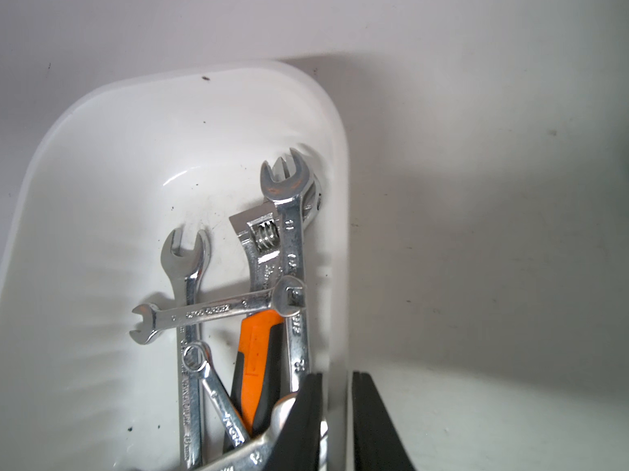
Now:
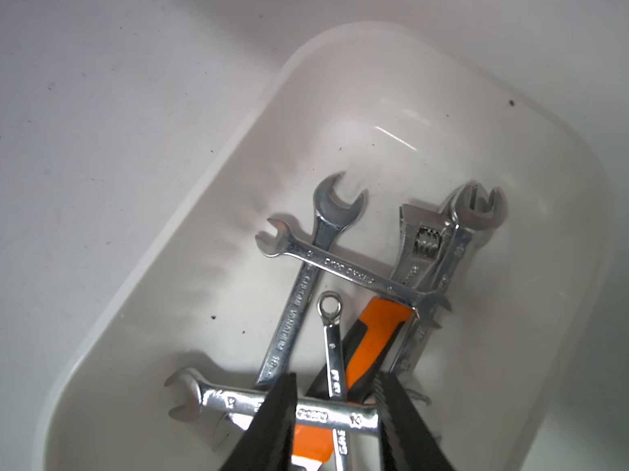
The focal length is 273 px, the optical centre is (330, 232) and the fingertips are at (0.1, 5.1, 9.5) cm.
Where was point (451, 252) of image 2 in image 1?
[284, 230]
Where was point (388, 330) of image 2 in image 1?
[263, 343]
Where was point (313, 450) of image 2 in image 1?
out of view
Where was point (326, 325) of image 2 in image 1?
[201, 377]
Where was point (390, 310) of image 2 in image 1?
[258, 322]
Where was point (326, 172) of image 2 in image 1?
[166, 235]
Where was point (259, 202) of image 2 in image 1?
[117, 300]
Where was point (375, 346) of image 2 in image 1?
[258, 367]
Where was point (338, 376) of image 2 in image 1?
[233, 421]
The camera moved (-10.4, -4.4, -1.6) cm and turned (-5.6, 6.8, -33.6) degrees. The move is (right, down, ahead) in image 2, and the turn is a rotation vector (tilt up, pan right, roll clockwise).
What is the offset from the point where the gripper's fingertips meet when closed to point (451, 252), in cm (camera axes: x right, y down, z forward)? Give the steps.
Match in image 1: (284, 230)
Lens distortion: small
Without the rotation = (284, 230) rotated by (5.6, -6.8, 33.6) degrees = (268, 169)
Shift in x = 268 − 451 = -183 px
Pixels from centre = 268 − 330 = -62 px
Depth = (focal length × move right − pixels from centre × move ahead) ÷ shift = (273 × (-10.4) − (-62) × (-1.6)) ÷ (-183) = (-2839.2 − 99.2) ÷ (-183) = -2938.4 ÷ (-183) = 16.1 cm
Right of the camera = (x − centre x) × depth ÷ focal length = (451 − 330) × 16.1 ÷ 273 = 7.1 cm
Down from the camera = (y − centre y) × depth ÷ focal length = (252 − 232) × 16.1 ÷ 273 = 1.2 cm
Offset = (right, down, depth) − fingertips = (7.1, 1.2, 16.1) − (0.1, 5.1, 9.5) = (7.0, -3.9, 6.6) cm
Would closing now pinch that exact spot? no
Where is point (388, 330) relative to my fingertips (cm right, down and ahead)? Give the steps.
Match in image 1: (263, 343)
Lens distortion: small
Without the rotation = (263, 343) rotated by (5.6, -6.8, 33.6) degrees = (187, 254)
Shift in x = 187 − 388 = -201 px
Pixels from centre = 187 − 330 = -143 px
Depth = (focal length × move right − pixels from centre × move ahead) ÷ shift = (273 × (-10.4) − (-143) × (-1.6)) ÷ (-201) = (-2839.2 − 228.8) ÷ (-201) = -3068 ÷ (-201) = 15.3 cm
Right of the camera ≈ 3.2 cm
Down from the camera ≈ 5.1 cm
Offset = (right, down, depth) − fingertips = (3.2, 5.1, 15.3) − (0.1, 5.1, 9.5) = (3.1, 0.0, 5.8) cm
Would closing now pinch that exact spot? no
